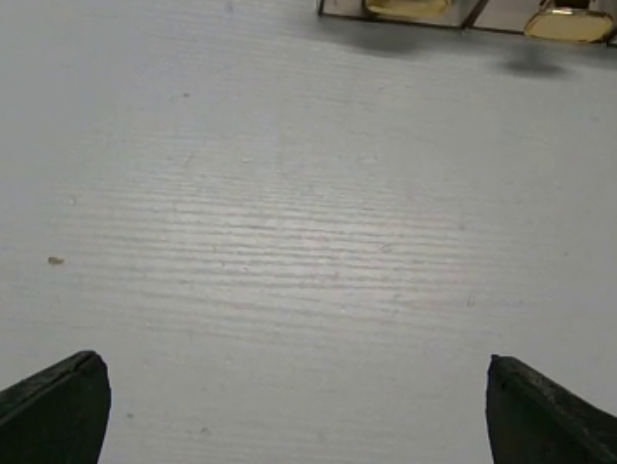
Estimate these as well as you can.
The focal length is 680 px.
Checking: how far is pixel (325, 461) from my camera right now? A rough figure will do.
31 centimeters
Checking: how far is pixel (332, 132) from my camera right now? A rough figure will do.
35 centimeters
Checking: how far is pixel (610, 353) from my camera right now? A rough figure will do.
34 centimeters
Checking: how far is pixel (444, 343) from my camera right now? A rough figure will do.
33 centimeters
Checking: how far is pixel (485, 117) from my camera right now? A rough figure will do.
36 centimeters
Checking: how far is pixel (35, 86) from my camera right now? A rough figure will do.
33 centimeters
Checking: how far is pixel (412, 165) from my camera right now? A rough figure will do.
35 centimeters
